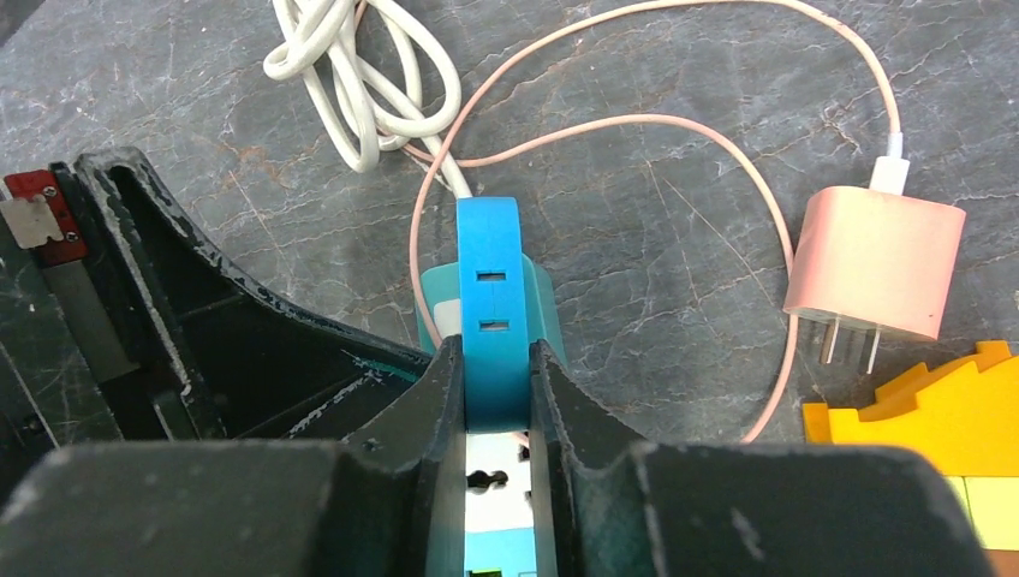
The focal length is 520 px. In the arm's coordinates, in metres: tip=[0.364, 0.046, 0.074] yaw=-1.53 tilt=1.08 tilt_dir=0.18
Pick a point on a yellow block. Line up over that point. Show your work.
Yellow block: pixel (991, 492)
Where the gripper would land: (544, 358)
Offset right in the picture: about 0.131 m
Offset up in the picture: about -0.039 m
Picture right, in the arm's axes = (cos(yaw), sin(yaw)) = (cos(-1.53), sin(-1.53)) = (0.041, -0.999)
Picture up, in the arm's axes = (-sin(yaw), cos(yaw)) = (0.999, 0.041)
Move = offset right * picture right + offset up * picture up = 0.131 * (0.041, -0.999) + (-0.039) * (0.999, 0.041) = (-0.034, -0.132) m
New position = tip + move = (0.364, 0.046) + (-0.034, -0.132) = (0.330, -0.086) m
Distance to move = sqrt((-0.034)^2 + (-0.132)^2) = 0.136 m
Already lined up (within 0.02 m)? 0.136 >= 0.02, so no
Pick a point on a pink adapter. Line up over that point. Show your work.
Pink adapter: pixel (879, 237)
Where the gripper would land: (544, 358)
Offset right in the picture: about 0.114 m
Offset up in the picture: about 0.036 m
Picture right, in the arm's axes = (cos(yaw), sin(yaw)) = (cos(-1.53), sin(-1.53)) = (0.041, -0.999)
Picture up, in the arm's axes = (-sin(yaw), cos(yaw)) = (0.999, 0.041)
Move = offset right * picture right + offset up * picture up = 0.114 * (0.041, -0.999) + 0.036 * (0.999, 0.041) = (0.041, -0.112) m
New position = tip + move = (0.364, 0.046) + (0.041, -0.112) = (0.405, -0.066) m
Distance to move = sqrt(0.041^2 + (-0.112)^2) = 0.119 m
Already lined up (within 0.02 m)? 0.119 >= 0.02, so no
